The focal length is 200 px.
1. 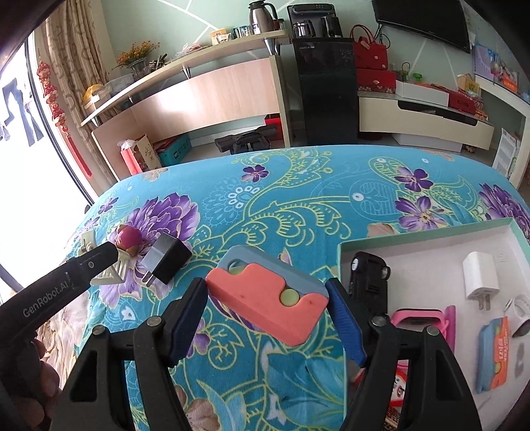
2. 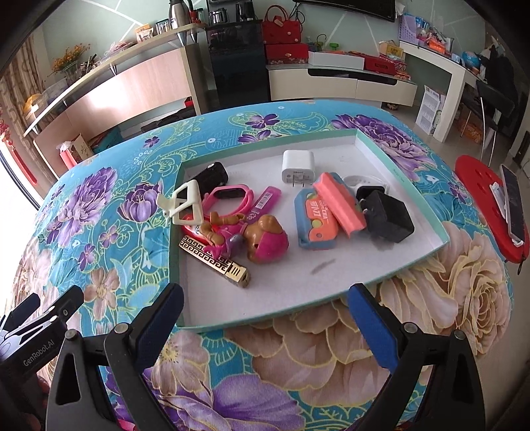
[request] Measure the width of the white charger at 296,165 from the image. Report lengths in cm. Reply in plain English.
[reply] Something like 4.1 cm.
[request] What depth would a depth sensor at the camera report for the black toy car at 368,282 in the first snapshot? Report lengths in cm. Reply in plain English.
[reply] It's about 13.7 cm away.
